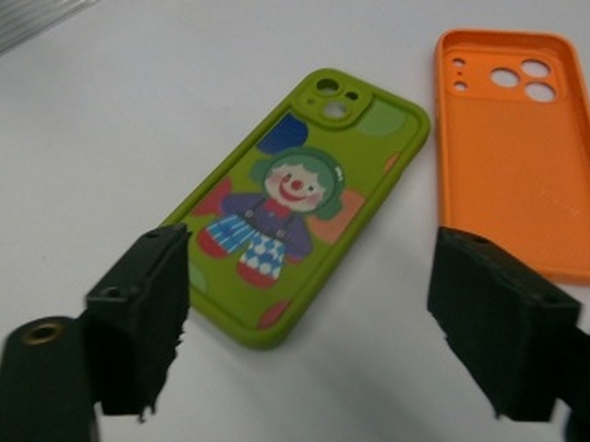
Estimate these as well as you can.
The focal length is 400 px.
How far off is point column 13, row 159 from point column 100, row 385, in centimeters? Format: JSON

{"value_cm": 21}

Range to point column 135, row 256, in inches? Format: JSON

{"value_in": 3}

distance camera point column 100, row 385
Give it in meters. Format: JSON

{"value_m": 0.07}

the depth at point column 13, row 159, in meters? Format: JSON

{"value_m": 0.22}

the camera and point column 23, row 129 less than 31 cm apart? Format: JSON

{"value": true}

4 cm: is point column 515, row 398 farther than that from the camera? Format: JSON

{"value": true}

